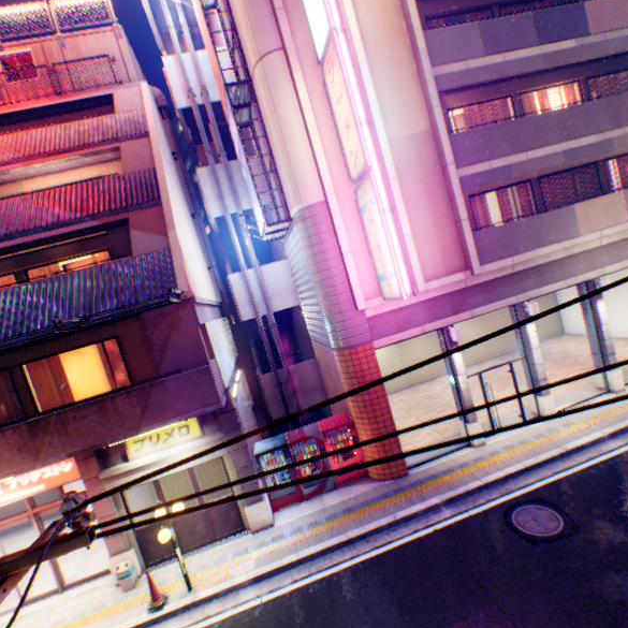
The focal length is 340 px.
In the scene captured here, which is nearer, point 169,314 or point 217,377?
point 169,314

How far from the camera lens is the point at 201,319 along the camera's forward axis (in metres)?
9.46

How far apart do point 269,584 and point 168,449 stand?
14.6ft

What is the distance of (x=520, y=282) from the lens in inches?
462

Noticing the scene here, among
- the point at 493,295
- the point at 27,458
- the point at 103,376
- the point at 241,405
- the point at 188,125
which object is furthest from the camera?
the point at 188,125

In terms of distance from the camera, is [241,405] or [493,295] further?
[241,405]

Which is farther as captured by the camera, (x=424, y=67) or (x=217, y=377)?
(x=424, y=67)

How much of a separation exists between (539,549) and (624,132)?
1353 cm

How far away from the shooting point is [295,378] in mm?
15419

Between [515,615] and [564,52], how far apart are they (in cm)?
1580

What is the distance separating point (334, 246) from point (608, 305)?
16.2 m

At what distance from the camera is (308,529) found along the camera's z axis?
9.71m

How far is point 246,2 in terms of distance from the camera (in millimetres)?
10211

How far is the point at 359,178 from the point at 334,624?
1064cm

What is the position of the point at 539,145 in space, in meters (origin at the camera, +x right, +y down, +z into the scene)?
(7.39, -5.51, 11.55)

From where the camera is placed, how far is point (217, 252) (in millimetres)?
24403

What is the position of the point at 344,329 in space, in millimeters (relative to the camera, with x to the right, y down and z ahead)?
(931, 486, 10736)

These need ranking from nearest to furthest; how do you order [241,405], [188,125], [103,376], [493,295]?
[103,376] < [493,295] < [241,405] < [188,125]

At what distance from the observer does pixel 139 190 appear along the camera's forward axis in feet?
36.5

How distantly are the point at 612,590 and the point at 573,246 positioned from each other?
9.91 metres

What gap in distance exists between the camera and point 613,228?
1211 centimetres

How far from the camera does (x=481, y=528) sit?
330 inches

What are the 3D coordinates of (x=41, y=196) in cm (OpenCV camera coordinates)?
(-877, -374, 1098)
